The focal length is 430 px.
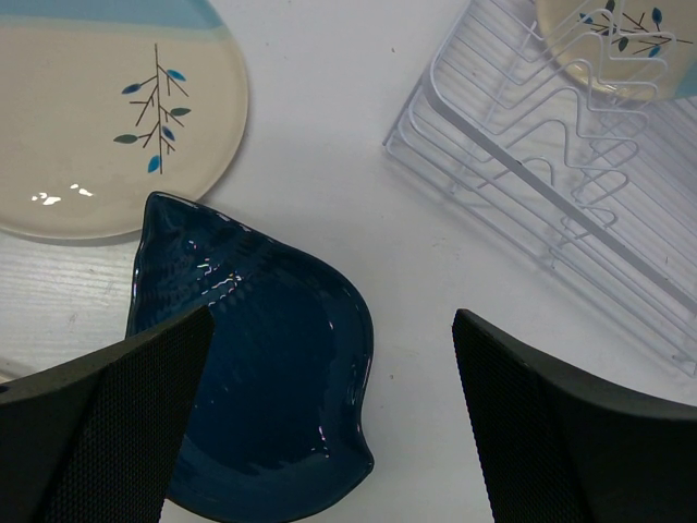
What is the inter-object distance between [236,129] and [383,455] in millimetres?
255

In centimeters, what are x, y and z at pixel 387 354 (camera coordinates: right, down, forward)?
(3.0, 6.7, 31.7)

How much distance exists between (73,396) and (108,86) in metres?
0.265

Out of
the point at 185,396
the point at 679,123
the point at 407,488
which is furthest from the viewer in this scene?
the point at 679,123

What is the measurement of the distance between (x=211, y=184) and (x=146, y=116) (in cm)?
6.1

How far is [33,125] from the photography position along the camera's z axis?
0.258 m

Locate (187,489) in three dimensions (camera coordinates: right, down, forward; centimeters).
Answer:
(-9.1, 12.9, 24.1)

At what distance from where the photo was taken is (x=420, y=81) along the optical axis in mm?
362

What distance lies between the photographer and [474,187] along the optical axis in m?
0.362

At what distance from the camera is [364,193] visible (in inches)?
13.00

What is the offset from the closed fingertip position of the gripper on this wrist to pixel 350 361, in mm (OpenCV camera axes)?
(8, 46, 130)

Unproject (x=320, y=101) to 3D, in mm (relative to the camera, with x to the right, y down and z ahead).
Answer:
(-20, -126, 329)

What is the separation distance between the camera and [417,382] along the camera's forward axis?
1.057ft

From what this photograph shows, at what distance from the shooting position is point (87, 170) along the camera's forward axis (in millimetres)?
264

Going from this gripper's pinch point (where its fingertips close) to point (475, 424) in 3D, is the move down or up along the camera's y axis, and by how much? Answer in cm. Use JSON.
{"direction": "down", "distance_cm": 2.9}

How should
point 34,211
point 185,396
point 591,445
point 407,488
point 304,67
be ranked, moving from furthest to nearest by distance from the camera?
1. point 304,67
2. point 407,488
3. point 34,211
4. point 185,396
5. point 591,445

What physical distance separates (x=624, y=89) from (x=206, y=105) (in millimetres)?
362

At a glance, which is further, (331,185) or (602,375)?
(602,375)

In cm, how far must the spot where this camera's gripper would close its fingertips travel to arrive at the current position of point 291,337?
13.0

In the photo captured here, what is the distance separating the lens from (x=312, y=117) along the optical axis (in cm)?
32.5

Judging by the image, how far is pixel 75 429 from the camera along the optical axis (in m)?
0.077

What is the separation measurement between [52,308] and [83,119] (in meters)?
0.120

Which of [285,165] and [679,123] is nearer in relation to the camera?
[285,165]

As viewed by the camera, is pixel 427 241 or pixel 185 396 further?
pixel 427 241

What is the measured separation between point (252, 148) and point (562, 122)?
0.969 ft

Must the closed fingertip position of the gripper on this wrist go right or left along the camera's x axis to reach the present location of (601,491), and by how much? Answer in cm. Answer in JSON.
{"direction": "right", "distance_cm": 4.5}

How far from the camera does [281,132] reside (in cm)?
31.5
